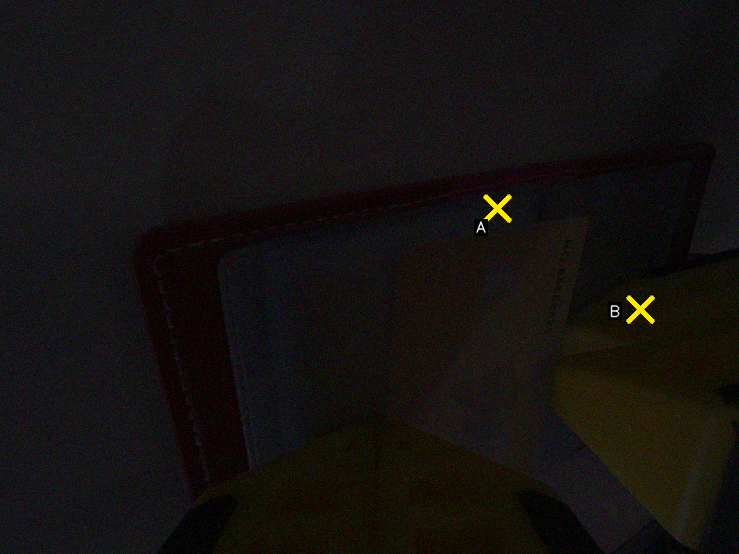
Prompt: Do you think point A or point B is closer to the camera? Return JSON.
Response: {"estimate": "point A"}

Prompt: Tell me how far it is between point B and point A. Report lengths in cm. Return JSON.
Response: {"estimate_cm": 5.8}

